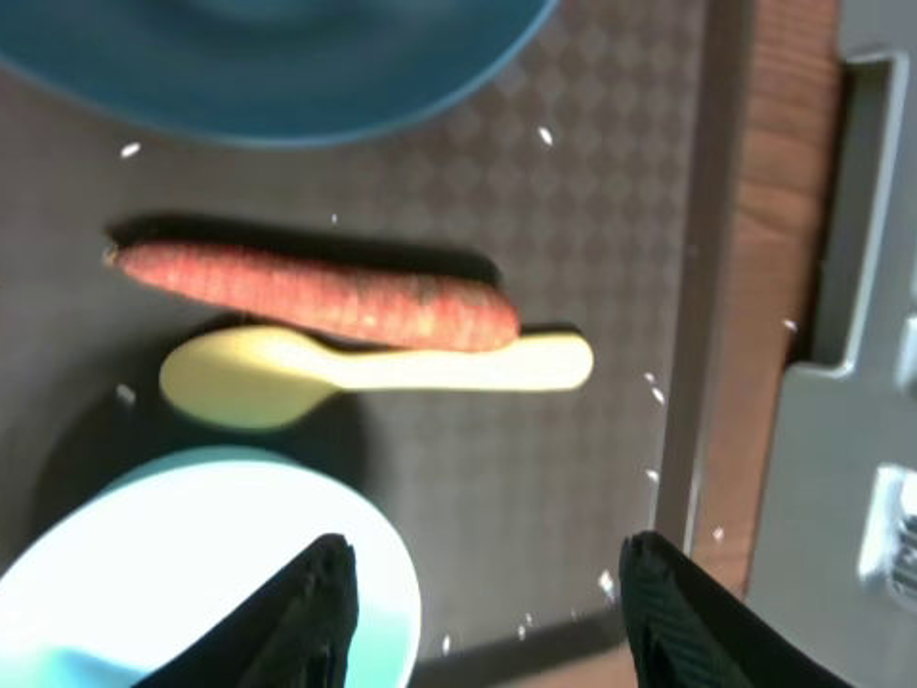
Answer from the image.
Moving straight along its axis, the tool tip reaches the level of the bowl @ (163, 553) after 8 centimeters.
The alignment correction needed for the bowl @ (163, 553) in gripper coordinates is 10 centimeters left and 8 centimeters down.
